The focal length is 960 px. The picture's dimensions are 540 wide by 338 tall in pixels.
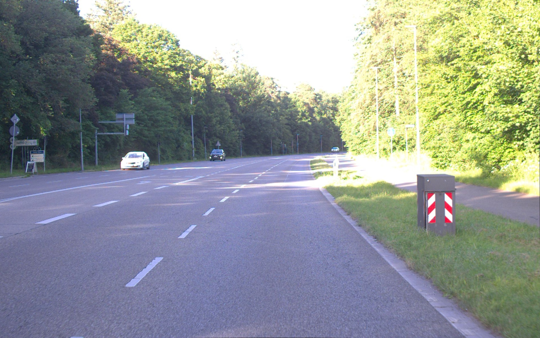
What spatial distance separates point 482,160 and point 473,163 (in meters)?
7.28

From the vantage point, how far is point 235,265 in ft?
42.7

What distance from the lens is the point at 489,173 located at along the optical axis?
4094 centimetres

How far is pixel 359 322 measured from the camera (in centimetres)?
877

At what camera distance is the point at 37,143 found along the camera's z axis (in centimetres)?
7495

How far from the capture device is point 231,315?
9104 millimetres

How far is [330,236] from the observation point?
17.6 metres

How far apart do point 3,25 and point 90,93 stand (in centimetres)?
1425

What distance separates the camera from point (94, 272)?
12250 mm

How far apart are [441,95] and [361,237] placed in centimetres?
3435

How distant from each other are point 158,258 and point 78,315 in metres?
4.75

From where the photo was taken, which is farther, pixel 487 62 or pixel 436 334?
pixel 487 62

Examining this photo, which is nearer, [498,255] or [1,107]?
[498,255]

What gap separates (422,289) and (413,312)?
1657mm

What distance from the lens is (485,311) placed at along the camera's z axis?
8798 mm

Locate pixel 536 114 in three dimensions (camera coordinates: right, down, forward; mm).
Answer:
(9882, -1864, 35492)

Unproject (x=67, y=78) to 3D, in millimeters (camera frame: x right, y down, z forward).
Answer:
(-15022, -6483, 71943)

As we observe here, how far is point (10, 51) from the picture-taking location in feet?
231

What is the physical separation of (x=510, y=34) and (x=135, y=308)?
28.4 metres

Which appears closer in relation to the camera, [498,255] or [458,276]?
[458,276]

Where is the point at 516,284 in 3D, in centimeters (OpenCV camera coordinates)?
(272, 129, 1058)

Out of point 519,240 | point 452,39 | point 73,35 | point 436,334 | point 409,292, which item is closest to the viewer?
point 436,334

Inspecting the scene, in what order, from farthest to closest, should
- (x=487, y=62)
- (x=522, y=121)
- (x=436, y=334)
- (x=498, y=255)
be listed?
(x=487, y=62), (x=522, y=121), (x=498, y=255), (x=436, y=334)
